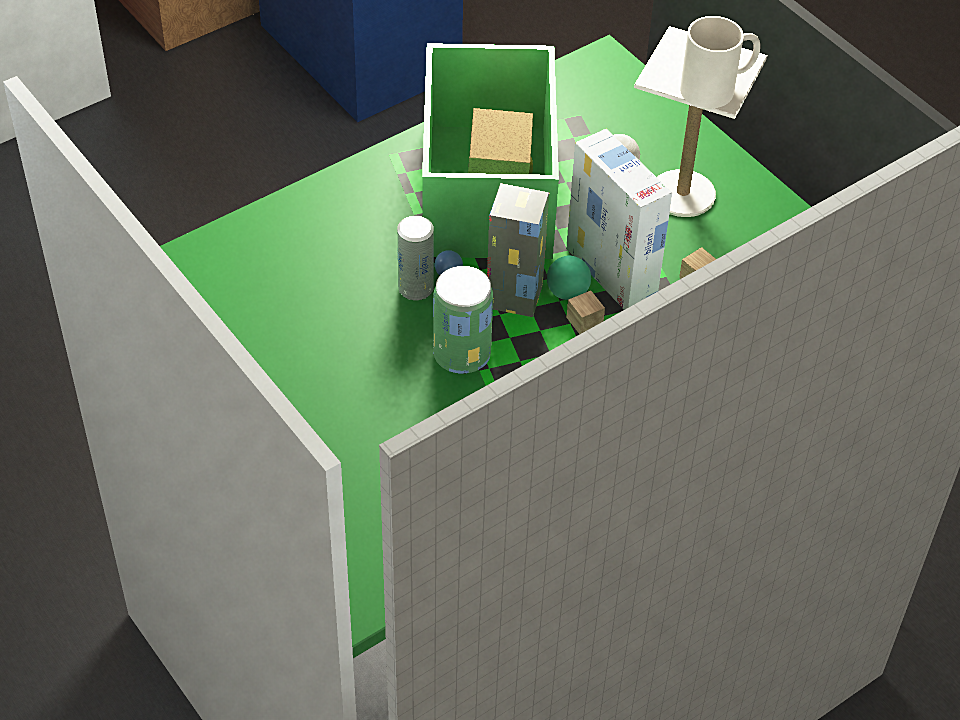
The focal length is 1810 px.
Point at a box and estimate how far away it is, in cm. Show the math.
Position in the image: (517, 248)
Opposite edges: (488, 248), (544, 252)
Size in pixels = √((544 − 488)² + (252 − 248)²) = 56 px
True size ≈ 8.1 cm
Distance from the camera = focal length × true size / size in pixels = 1810 × 8.1 / 56 = 261.8 cm
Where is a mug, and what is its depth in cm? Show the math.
Position in the image: (714, 61)
Opposite edges: (714, 107), (726, 18)
Size in pixels = √((726 − 714)² + (107 − 18)²) = 90 px
True size ≈ 12.8 cm
Distance from the camera = focal length × true size / size in pixels = 1810 × 12.8 / 90 = 257.4 cm
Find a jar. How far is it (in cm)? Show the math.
Position in the image: (462, 319)
Opposite edges: (463, 266), (463, 373)
Size in pixels = 373 − 266 = 107 px
True size ≈ 16.1 cm
Distance from the camera = focal length × true size / size in pixels = 1810 × 16.1 / 107 = 272.3 cm
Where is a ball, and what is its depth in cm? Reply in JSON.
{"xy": [447, 261], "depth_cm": 271.3}
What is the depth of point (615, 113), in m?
2.994
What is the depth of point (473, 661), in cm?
223.0
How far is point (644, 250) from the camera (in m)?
2.617
